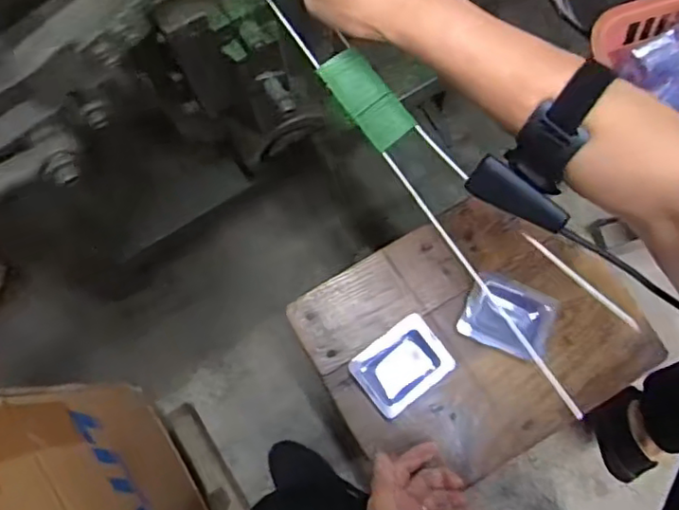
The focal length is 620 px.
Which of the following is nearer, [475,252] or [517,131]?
[517,131]

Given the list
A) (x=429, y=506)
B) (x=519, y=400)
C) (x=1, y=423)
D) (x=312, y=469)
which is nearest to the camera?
(x=1, y=423)

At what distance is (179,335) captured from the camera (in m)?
1.105

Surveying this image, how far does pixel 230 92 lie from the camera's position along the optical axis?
0.707 meters

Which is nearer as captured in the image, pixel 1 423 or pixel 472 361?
pixel 1 423

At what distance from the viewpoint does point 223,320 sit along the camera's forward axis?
3.714 feet

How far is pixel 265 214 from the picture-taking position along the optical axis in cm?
114.8

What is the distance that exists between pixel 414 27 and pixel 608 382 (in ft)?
1.418

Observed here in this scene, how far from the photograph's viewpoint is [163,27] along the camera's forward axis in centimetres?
58.2

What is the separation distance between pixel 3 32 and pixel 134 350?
2.157 ft

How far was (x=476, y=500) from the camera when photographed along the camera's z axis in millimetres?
1020

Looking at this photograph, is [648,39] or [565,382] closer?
[565,382]

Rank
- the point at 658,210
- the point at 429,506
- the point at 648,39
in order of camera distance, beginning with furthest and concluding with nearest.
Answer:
the point at 648,39 → the point at 429,506 → the point at 658,210

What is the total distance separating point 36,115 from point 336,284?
1.041 feet

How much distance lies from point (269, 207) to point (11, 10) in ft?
2.155

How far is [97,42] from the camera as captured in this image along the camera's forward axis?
19.28 inches

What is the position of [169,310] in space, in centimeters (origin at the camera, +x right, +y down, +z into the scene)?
(-29.6, 9.7, 109.9)

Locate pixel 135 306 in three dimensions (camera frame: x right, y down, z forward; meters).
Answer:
(-0.346, 0.089, 1.076)

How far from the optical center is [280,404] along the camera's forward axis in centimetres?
104.5

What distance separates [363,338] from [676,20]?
2.155ft

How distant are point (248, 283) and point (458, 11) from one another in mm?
820

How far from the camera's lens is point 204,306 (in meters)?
1.119

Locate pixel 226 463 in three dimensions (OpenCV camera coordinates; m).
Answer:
(-0.191, 0.354, 1.055)
